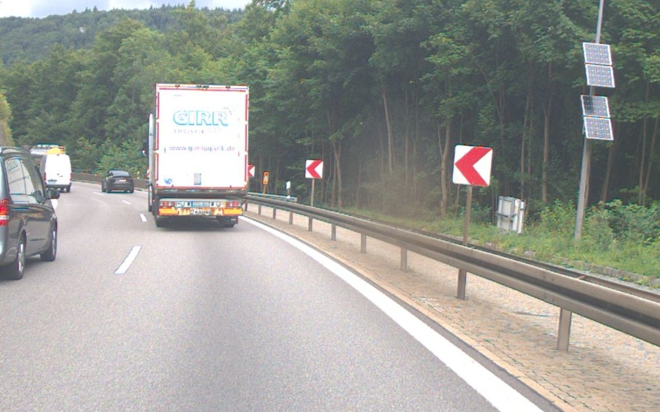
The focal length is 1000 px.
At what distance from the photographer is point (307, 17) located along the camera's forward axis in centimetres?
6195

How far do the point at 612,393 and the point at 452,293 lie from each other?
22.3 ft

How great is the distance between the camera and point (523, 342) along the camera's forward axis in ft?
32.9

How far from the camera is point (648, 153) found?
41539 mm

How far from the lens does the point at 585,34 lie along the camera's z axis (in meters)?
34.2

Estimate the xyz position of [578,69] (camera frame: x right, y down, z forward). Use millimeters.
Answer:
(8852, -4663, 35930)

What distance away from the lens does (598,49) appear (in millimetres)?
29945

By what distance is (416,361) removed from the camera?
878 centimetres

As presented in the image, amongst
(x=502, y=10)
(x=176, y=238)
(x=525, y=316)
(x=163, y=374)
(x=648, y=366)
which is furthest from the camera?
(x=502, y=10)

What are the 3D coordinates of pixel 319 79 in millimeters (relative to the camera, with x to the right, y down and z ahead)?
(-658, -7333, 60748)

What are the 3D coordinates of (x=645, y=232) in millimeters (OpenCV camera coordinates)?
(9605, 771, 30836)

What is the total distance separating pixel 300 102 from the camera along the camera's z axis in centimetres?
7043

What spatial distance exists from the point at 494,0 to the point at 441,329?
100 feet

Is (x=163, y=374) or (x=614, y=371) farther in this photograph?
(x=614, y=371)

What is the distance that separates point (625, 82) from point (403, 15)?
52.6 ft

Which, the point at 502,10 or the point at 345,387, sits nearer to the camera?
the point at 345,387

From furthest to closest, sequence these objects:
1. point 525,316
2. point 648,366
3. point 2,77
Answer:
point 2,77
point 525,316
point 648,366

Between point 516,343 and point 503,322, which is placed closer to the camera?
point 516,343

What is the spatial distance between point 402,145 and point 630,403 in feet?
160

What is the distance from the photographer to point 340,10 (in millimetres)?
54345

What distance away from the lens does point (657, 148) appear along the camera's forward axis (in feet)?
130

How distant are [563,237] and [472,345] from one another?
20877mm

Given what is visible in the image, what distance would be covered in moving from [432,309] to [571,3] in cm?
2465
